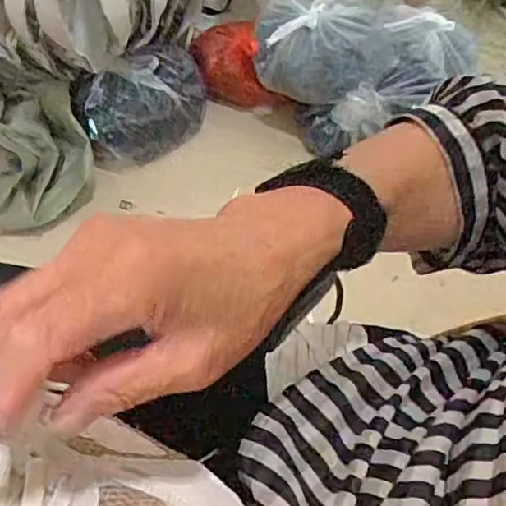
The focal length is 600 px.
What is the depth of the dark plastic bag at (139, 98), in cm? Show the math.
Endpoints: (86, 133), (202, 79)
Real size ≈ 22.3 cm
Apparent size = √((202 - 86)² + (133 - 79)²) = 128 px
Depth = focal length · real size / apparent size = 600 · 22.3 / 128 = 104.5 cm
